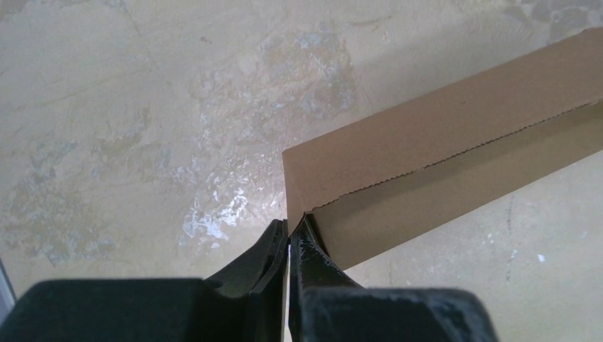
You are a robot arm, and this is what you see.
Q1. What's the depth to the spot at <253, 45>?
A1. around 10.5 inches

Q2. Say the depth of the spot at <569, 172>.
A2. around 9.6 inches

Q3. Which is farther out, the spot at <387, 16> or the spot at <52, 223>?
A3. the spot at <52, 223>

Q4. Estimate the true distance between the spot at <387, 16> and the spot at <50, 201>.
A4. around 14.1 inches

Q5. Could you work out the distance between the spot at <253, 45> and the spot at <321, 52>?
A5. around 2.4 inches

Q6. Length of the straight line joining the spot at <52, 223> and the spot at <131, 154>?
A6. around 4.3 inches

